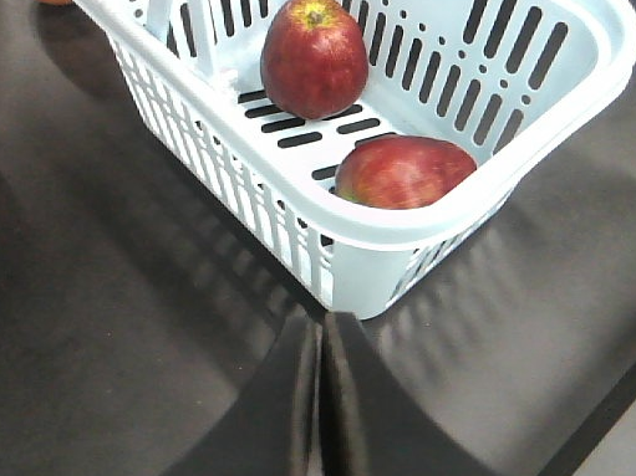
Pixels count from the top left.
Taking depth into account, the spot at (225, 254) and the spot at (491, 359) are 0.168 m apart.
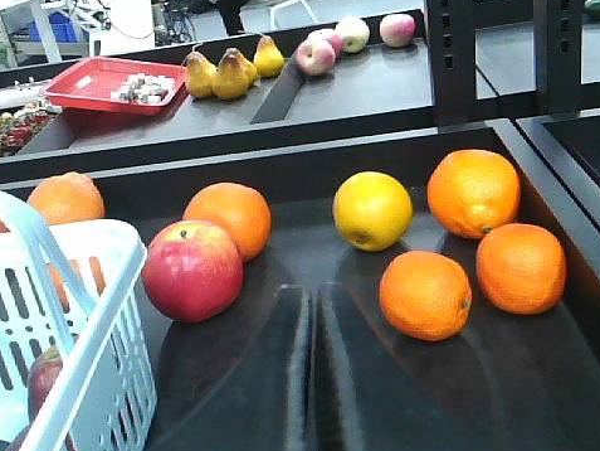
Taking depth into account, the spot at (169, 352) and the spot at (49, 256) are 0.262 m apart.
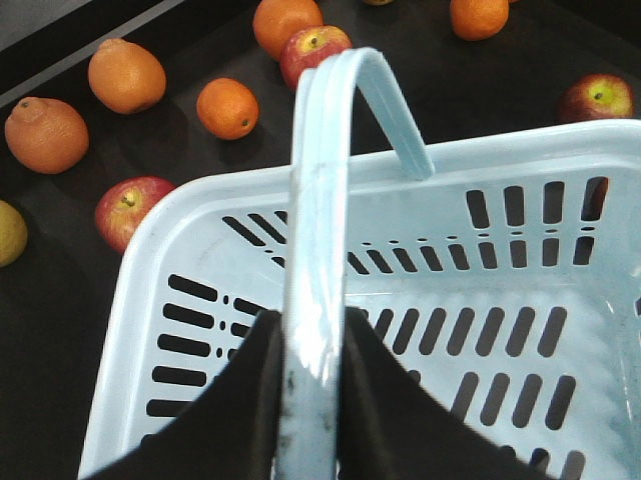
Taking depth into account, the spot at (495, 71) and the spot at (357, 339) are 0.590 m apart.
